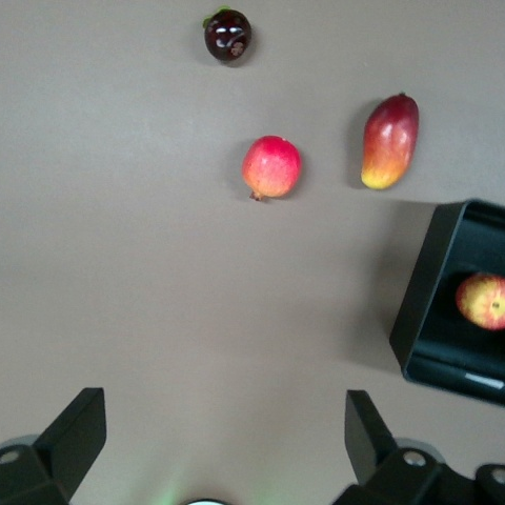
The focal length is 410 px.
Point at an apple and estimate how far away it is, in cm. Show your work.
Pixel: (489, 300)
Edges: (489, 274), (489, 329)
Apparent span = 329 - 274 = 55 px
Actual span ≈ 7.4 cm
Distance = focal length * actual span / apparent span = 410 * 7.4 / 55 = 55.2 cm
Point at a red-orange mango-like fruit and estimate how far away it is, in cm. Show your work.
Pixel: (390, 128)
Edges: (387, 187), (394, 96)
Apparent span = sqrt((394 - 387)^2 + (187 - 96)^2) = 91 px
Actual span ≈ 11.5 cm
Distance = focal length * actual span / apparent span = 410 * 11.5 / 91 = 51.8 cm
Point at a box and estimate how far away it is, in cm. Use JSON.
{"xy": [475, 236], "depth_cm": 58.1}
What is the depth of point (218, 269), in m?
0.613
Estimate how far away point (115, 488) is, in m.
0.693
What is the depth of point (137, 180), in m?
0.596
